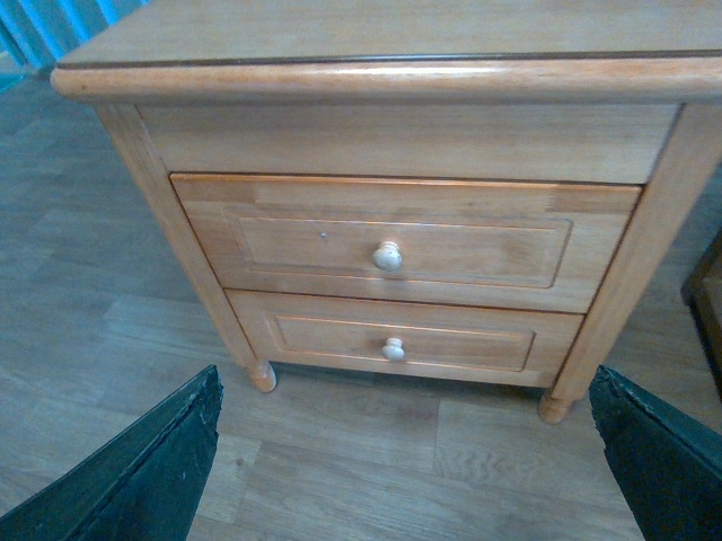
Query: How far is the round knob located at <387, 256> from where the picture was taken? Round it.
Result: That's 15in.
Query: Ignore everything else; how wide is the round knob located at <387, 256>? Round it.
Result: Best guess: 1in.
